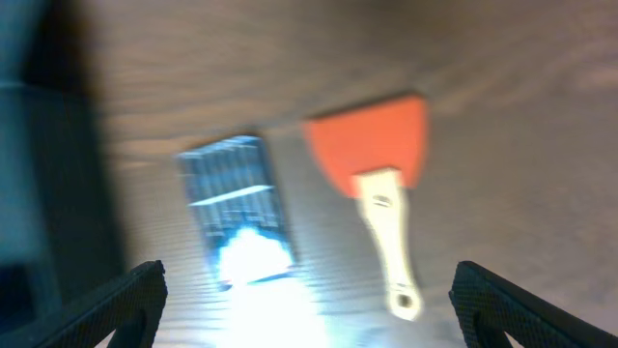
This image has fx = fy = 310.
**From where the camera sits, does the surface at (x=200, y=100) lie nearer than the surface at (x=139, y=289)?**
no

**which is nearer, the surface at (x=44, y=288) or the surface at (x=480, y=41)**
the surface at (x=44, y=288)

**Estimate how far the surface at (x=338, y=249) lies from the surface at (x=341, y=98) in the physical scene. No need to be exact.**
135 mm

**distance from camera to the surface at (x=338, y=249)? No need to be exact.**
282 mm

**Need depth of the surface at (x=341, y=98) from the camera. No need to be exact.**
274 mm

